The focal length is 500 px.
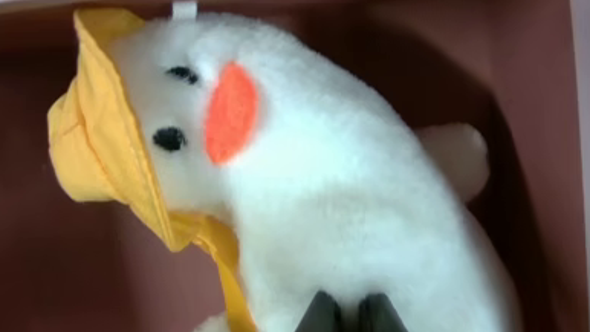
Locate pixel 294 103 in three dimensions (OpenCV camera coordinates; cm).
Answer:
(0.0, -1.3, 10.5)

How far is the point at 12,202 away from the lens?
19.9 cm

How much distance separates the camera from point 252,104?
10.6cm

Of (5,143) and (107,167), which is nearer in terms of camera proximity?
(107,167)

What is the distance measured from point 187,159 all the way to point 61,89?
10.3 centimetres

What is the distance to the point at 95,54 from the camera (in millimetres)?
104

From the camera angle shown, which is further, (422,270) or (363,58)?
(363,58)

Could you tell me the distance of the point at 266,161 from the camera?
10.5 cm

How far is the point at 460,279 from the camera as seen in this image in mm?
100

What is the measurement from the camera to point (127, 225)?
0.199 m

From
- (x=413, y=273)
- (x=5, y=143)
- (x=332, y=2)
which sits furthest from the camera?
(x=5, y=143)

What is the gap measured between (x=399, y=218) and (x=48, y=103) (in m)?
0.145

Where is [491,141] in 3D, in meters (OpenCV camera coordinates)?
(0.067, -0.008, 0.161)

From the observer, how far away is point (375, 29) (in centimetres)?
16.3

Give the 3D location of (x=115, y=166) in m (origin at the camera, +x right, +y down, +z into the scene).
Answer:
(-0.036, 0.000, 0.108)

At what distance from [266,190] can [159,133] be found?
2.5 cm

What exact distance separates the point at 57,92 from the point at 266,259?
126mm

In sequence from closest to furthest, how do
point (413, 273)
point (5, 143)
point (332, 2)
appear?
point (413, 273) < point (332, 2) < point (5, 143)

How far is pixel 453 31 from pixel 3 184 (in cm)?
17.0

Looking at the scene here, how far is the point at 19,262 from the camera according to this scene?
0.671 ft

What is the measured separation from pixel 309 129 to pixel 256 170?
0.046 ft

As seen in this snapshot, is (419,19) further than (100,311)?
No

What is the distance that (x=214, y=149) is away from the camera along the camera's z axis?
0.356ft
